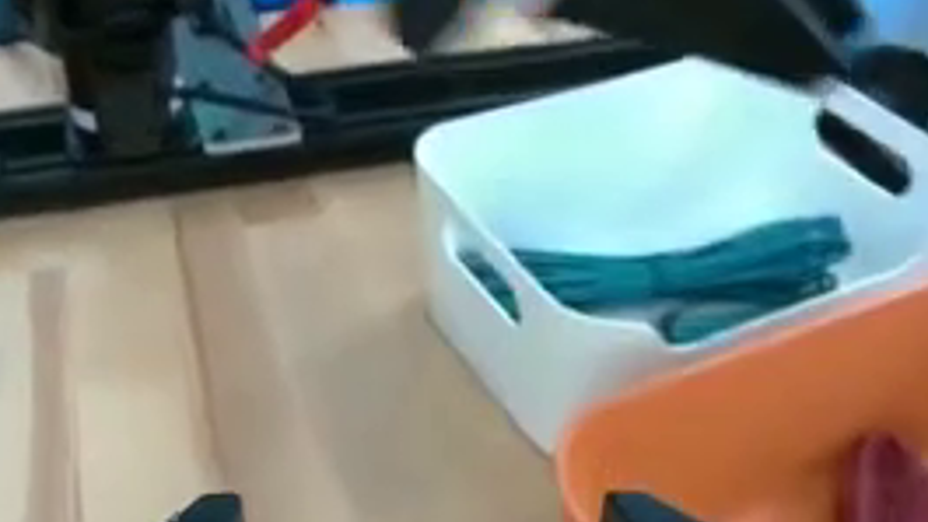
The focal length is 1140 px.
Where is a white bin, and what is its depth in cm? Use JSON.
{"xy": [639, 162], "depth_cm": 52.7}
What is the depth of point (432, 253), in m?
0.470
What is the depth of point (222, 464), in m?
0.442
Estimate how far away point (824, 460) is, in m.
0.416
